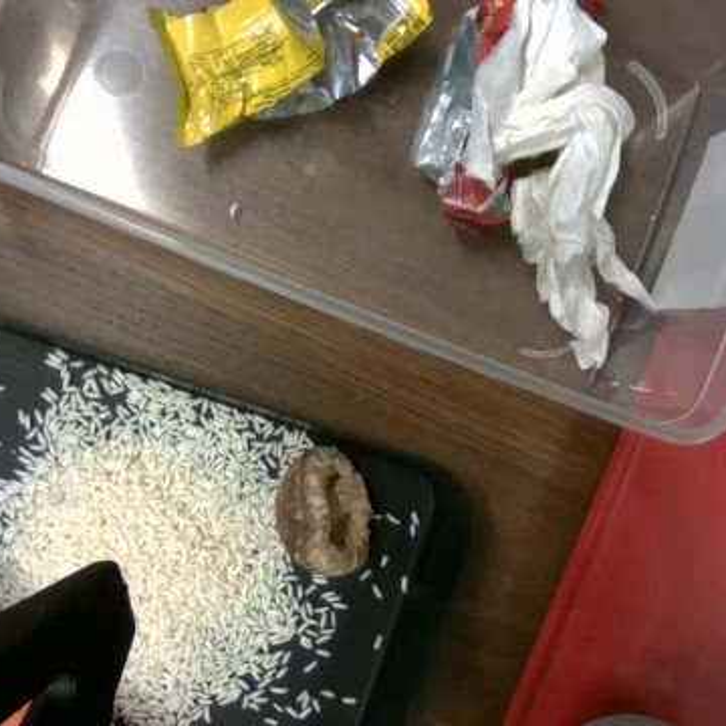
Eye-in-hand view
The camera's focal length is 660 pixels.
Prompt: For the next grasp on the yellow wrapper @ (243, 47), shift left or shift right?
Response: Left.

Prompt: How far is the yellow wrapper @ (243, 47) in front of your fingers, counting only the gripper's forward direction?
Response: 208 millimetres.

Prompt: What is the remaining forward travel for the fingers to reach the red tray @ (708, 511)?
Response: 175 millimetres.

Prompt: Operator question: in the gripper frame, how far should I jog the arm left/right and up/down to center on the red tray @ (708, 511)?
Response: Right: 121 millimetres / down: 125 millimetres.

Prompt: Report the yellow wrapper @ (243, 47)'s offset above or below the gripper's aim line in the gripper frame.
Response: Up: 72 millimetres.

